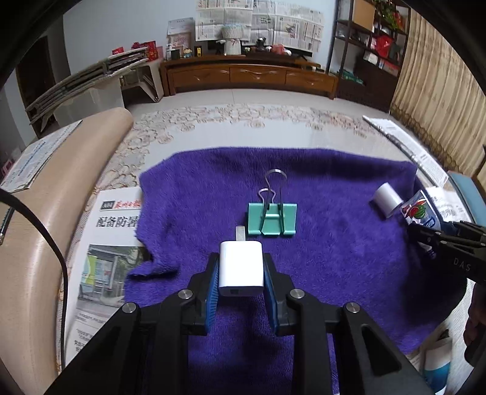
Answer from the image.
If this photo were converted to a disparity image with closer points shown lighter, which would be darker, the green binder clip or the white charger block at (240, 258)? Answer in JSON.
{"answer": "the green binder clip"}
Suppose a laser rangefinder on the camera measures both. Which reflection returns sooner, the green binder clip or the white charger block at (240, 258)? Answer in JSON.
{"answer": "the white charger block"}
